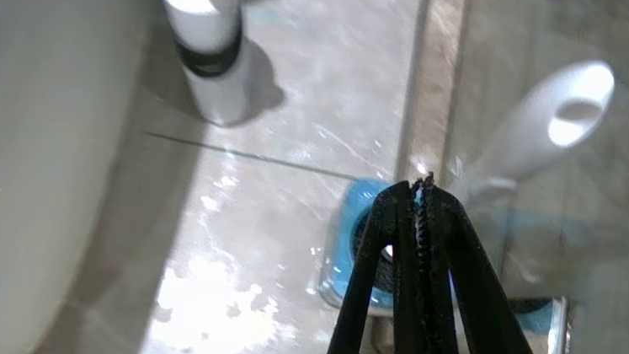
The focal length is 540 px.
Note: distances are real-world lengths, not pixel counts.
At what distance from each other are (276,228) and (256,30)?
234 mm

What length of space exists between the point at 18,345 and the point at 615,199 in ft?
2.161

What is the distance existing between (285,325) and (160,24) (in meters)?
0.364

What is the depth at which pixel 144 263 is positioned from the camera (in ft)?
1.913

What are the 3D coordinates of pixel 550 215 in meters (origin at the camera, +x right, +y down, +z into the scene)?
(0.277, 0.045, 0.615)

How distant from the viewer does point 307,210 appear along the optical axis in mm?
613

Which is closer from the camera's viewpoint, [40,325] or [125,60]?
[40,325]

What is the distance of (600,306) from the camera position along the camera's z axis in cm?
59.6

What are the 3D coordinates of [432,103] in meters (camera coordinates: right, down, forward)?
(0.133, -0.081, 0.611)

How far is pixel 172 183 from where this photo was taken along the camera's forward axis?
23.82 inches

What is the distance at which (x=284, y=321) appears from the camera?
0.583 m

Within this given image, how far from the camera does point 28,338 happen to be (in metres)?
0.518

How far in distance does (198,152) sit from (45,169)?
193 mm

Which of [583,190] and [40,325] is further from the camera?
[583,190]

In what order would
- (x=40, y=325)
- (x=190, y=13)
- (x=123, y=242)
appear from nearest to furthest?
(x=190, y=13)
(x=40, y=325)
(x=123, y=242)

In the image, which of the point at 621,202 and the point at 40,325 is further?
the point at 621,202

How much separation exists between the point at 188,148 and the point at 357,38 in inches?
9.53

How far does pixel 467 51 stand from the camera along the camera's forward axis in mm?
636

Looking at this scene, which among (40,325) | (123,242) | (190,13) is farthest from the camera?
(123,242)

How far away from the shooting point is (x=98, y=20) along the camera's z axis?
0.518 meters

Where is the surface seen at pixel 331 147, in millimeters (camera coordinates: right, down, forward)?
(20, -33, 635)

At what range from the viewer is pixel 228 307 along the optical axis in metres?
0.581
